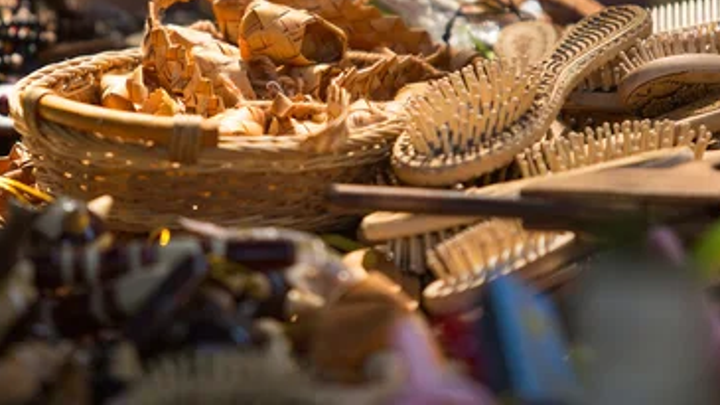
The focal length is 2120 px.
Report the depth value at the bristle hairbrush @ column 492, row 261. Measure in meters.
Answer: 1.173
